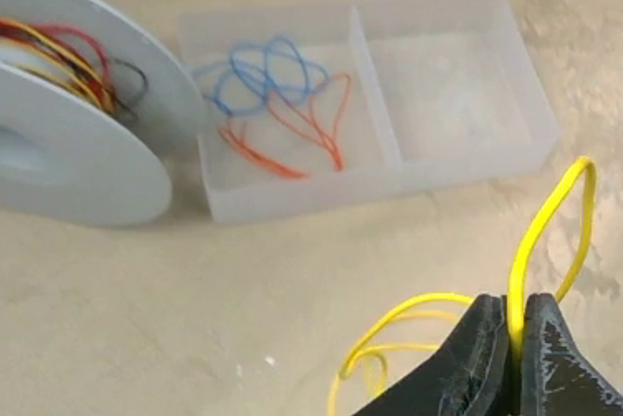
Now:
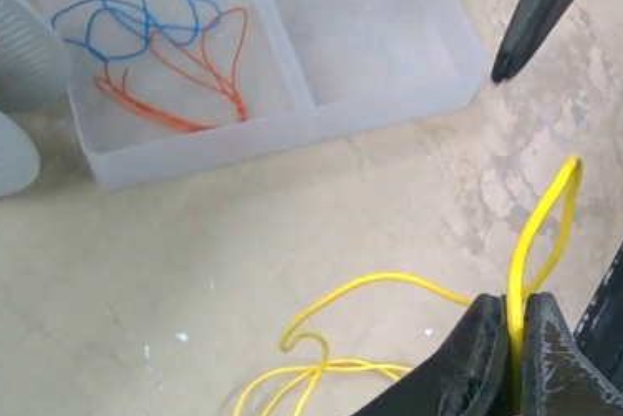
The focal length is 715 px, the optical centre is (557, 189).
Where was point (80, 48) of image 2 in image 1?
[210, 103]
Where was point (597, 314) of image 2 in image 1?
out of view
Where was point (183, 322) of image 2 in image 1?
[272, 347]
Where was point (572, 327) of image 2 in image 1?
out of view
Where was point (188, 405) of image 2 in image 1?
out of view
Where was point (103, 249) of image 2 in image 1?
[211, 277]
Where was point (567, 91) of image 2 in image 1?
out of view
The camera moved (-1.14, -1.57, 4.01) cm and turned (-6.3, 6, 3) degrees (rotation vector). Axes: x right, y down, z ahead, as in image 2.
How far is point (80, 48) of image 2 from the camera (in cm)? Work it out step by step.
Match in image 1: (210, 103)
Lens distortion: too large to triangulate
Depth by eye ≈ 51.0 cm
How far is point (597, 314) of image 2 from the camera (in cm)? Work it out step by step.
Match in image 1: out of view, so can't triangulate
Depth by eye ≈ 58.5 cm
